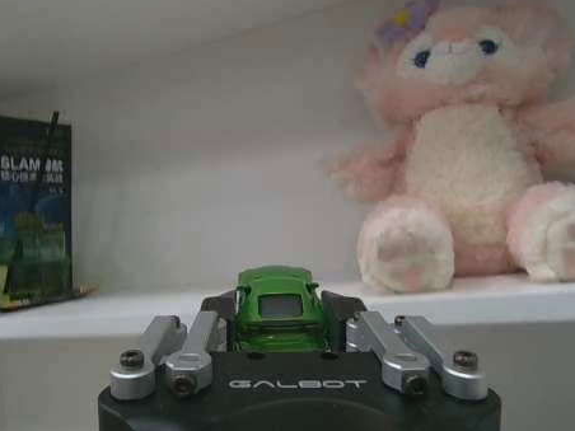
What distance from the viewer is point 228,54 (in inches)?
25.51

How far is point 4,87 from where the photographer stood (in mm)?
727

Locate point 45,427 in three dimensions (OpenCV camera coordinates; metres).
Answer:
(-0.380, 0.334, 0.768)

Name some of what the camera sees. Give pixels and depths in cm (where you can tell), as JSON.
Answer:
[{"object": "car", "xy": [277, 307]}, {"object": "pink plush", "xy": [485, 146], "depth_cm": 42.0}]

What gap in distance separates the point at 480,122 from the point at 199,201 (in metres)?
0.38

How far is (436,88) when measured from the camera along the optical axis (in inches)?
17.50

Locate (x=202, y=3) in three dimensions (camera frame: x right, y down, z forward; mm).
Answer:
(-95, -240, 548)

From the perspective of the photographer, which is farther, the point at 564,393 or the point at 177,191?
the point at 177,191

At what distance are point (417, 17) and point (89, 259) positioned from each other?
0.56 meters

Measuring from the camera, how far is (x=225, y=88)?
2.135 ft

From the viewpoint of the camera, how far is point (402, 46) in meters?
0.48

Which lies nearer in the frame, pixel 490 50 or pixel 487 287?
pixel 487 287

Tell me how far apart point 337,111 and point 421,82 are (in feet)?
0.52

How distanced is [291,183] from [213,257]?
14.7cm

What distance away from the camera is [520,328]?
536mm

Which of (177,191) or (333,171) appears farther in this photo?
(177,191)

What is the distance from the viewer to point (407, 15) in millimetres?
486

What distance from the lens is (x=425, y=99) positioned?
0.45 m
